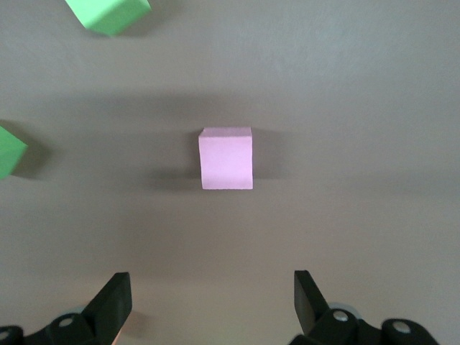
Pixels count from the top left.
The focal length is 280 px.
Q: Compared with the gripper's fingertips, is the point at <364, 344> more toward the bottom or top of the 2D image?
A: Bottom
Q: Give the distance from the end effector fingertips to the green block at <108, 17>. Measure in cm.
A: Roughly 27.5 centimetres
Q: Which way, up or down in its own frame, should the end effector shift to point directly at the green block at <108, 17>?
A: Up
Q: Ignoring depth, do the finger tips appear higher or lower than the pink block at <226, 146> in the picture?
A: Lower
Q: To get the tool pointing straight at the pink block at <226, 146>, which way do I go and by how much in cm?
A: Right: 0.6 centimetres / up: 7.2 centimetres
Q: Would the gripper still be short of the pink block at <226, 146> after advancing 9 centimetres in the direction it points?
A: Yep
